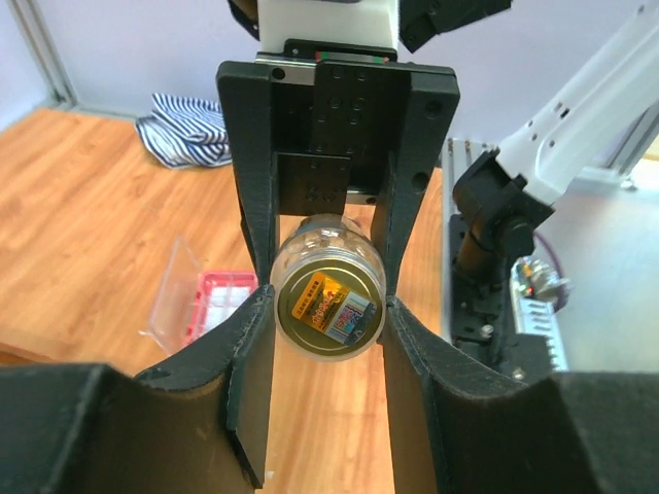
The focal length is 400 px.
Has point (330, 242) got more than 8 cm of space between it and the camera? Yes.
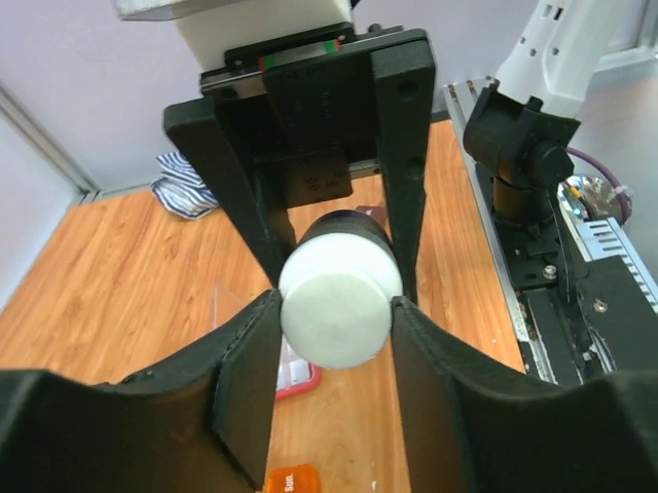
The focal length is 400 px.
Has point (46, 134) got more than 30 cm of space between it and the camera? Yes.
